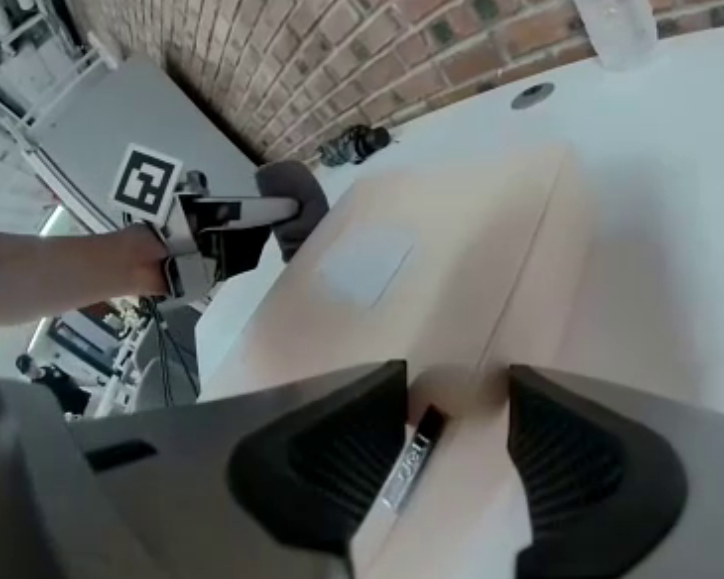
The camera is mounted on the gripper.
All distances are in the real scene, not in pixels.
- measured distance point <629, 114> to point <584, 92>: 7.8 cm
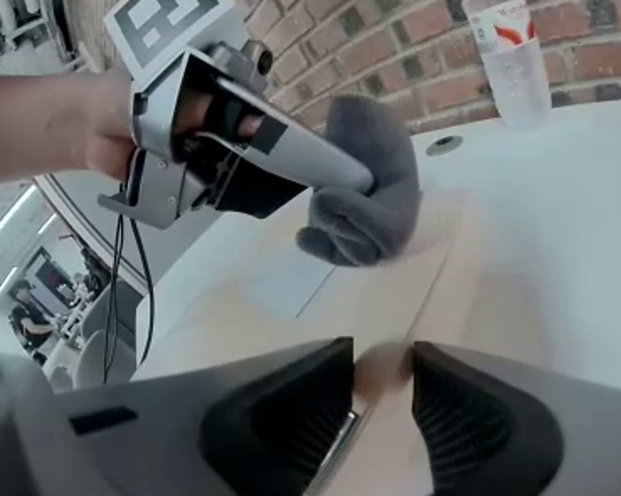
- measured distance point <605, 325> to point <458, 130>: 34.5 cm
